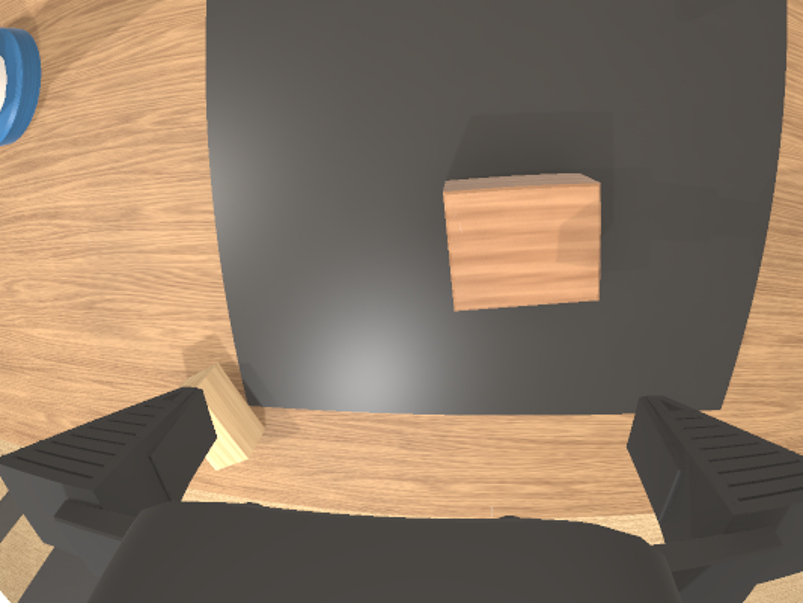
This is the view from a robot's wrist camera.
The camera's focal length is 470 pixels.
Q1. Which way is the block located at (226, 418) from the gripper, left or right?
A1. left

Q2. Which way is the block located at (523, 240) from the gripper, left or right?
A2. right

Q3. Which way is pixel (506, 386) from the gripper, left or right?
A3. right

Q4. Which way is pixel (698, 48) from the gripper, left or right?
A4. right

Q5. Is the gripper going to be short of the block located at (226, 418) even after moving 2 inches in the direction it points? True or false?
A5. true

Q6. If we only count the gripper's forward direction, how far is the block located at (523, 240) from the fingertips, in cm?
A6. 11.6 centimeters

